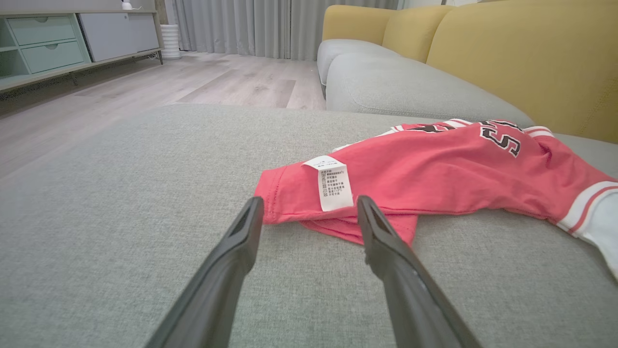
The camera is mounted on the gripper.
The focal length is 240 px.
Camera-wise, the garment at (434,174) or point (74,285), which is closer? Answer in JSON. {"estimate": "point (74,285)"}
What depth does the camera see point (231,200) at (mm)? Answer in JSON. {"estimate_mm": 208}
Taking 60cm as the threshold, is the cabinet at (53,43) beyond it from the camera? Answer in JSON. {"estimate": true}
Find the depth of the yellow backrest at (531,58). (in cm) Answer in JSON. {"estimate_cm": 72.9}
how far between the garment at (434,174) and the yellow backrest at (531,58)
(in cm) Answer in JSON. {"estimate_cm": 90.0}
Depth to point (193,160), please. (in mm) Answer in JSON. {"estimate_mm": 258}
